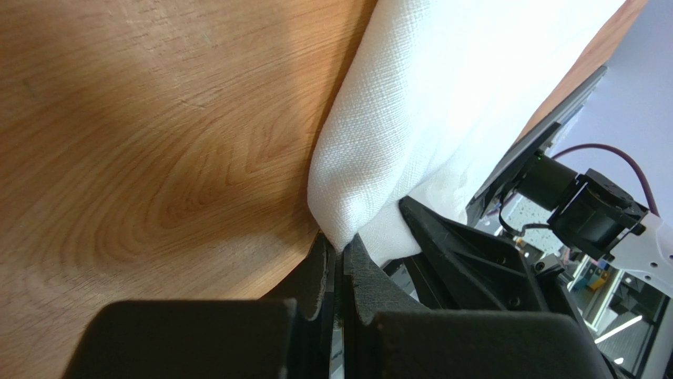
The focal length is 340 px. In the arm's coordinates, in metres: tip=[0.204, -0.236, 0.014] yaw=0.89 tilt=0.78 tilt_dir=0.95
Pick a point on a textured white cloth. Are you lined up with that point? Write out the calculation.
Textured white cloth: pixel (464, 61)
Where the gripper would land if lowered straight down: (322, 221)
Error right in the image ≈ 0.074 m
Error up in the image ≈ 0.055 m
Image right, in the arm's axes = (cos(yaw), sin(yaw)) = (cos(0.89), sin(0.89)) = (0.629, 0.777)
Image up, in the arm's axes = (-sin(yaw), cos(yaw)) = (-0.777, 0.629)
Move = error right × image right + error up × image up = 0.074 × (0.629, 0.777) + 0.055 × (-0.777, 0.629) = (0.004, 0.092) m
Goal = tip + move = (0.204, -0.236) + (0.004, 0.092) = (0.208, -0.144) m
Distance to move = √(0.004² + 0.092²) = 0.092 m
Lined up (within 0.02 m)? 0.092 ≥ 0.02, so no
